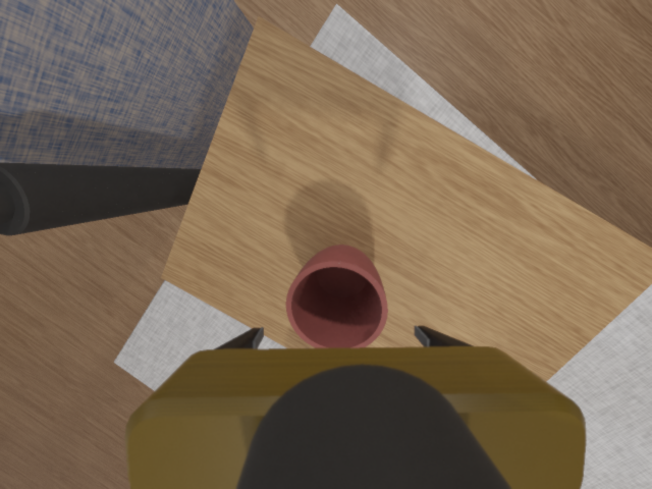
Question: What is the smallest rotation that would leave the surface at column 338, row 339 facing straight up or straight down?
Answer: Around 89 deg

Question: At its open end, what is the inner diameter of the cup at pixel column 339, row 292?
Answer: Around 78 mm

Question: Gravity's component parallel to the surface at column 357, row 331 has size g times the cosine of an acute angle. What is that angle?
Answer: Around 2 deg

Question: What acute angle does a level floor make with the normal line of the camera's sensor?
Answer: Around 73 deg

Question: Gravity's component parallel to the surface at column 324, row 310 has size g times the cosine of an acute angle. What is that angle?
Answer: Around 8 deg

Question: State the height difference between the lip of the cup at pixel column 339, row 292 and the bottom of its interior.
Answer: Around 83 mm

